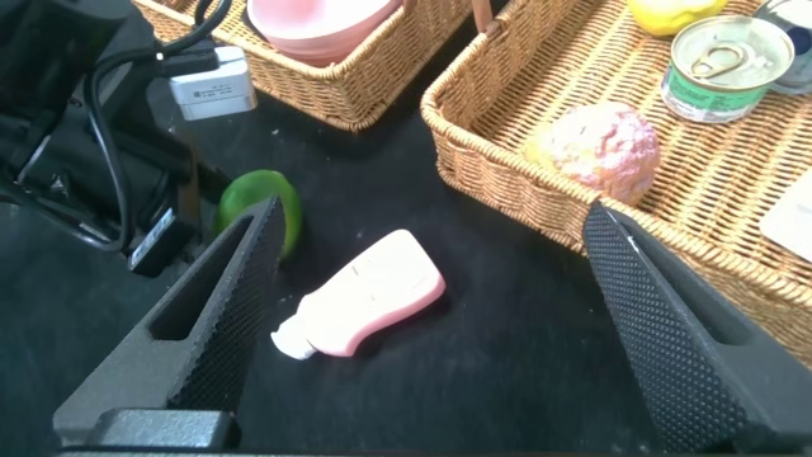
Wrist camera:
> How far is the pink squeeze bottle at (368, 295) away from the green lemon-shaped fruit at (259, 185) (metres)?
Around 0.114 m
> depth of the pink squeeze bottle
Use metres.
Around 0.263 m
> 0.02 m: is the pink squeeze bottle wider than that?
Yes
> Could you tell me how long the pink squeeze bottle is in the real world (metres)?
Around 0.113 m
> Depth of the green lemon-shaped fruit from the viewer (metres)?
Around 0.296 m
